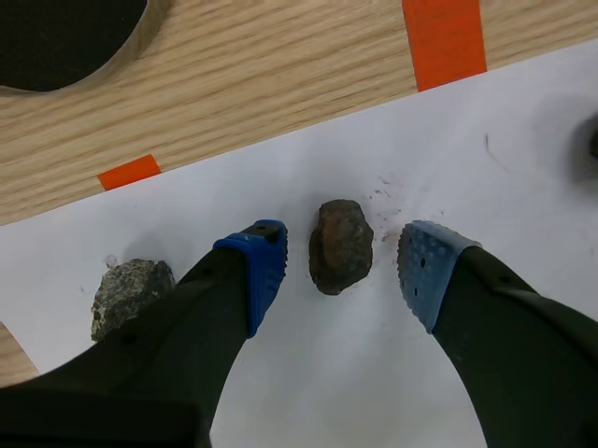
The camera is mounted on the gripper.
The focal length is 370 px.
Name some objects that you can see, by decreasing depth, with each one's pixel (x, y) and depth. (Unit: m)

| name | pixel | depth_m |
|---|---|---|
| orange tape | [145, 167] | 0.114 |
| white paper sheet | [496, 158] | 0.113 |
| gray rock | [127, 288] | 0.112 |
| brown rock | [340, 248] | 0.103 |
| orange tape | [446, 36] | 0.101 |
| small black object | [46, 45] | 0.090 |

